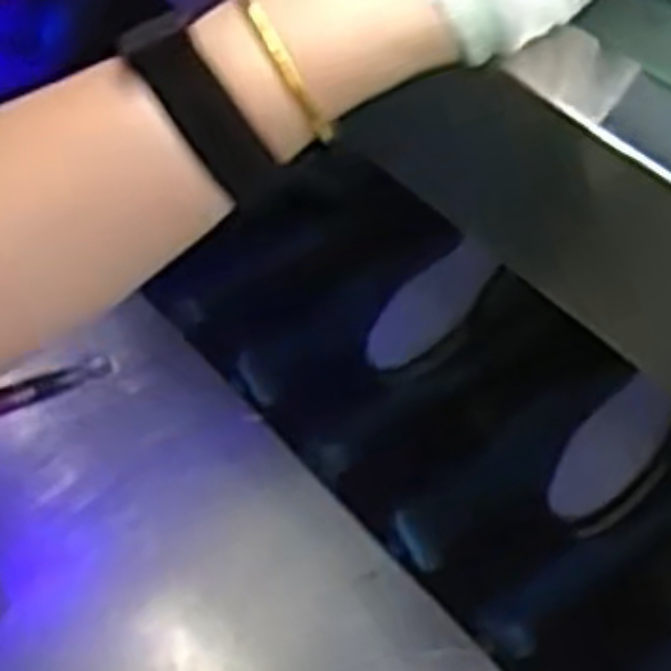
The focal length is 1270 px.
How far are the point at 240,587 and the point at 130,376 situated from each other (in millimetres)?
192

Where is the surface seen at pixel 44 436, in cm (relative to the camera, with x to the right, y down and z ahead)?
(-19.1, 6.5, 89.3)

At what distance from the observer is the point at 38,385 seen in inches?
35.86

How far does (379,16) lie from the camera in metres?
0.424

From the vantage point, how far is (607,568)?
83.0 cm

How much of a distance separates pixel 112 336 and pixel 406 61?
1.827ft

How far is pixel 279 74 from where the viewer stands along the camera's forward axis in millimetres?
400

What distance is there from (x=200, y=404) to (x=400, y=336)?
164 millimetres

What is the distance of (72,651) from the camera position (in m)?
0.786

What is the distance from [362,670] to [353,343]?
0.295 metres

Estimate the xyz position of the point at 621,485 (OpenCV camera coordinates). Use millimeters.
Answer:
(191, 100, 844)

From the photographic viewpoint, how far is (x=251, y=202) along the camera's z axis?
42.48 inches

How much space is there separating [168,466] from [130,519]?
0.043m

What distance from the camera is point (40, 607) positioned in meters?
0.803

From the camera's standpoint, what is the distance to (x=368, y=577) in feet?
2.579

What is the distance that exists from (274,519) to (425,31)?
47.5cm

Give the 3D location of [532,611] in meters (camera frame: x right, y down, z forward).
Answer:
(0.129, 0.178, 0.834)

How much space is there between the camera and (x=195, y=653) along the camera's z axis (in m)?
0.776
